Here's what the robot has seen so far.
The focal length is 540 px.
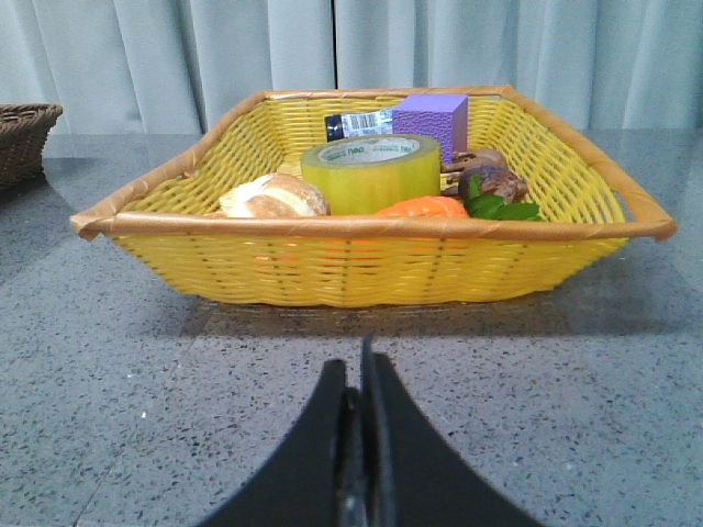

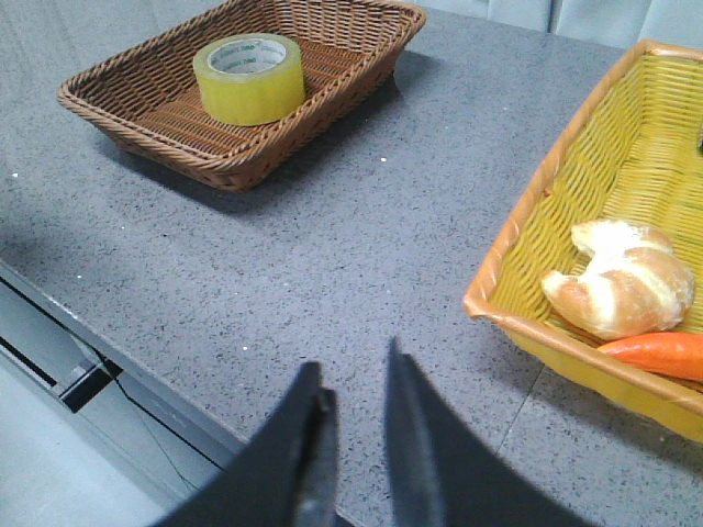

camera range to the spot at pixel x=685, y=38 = 61.9 centimetres
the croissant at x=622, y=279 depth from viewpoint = 33.0 centimetres
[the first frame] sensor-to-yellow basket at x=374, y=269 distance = 27.7 centimetres
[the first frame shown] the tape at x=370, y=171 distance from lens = 37.9 centimetres
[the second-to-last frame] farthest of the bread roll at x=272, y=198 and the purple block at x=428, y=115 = the purple block
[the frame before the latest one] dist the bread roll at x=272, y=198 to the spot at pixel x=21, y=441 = 18.1 centimetres
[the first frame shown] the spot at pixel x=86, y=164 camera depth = 64.5 centimetres
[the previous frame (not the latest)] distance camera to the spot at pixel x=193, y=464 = 21.7 centimetres
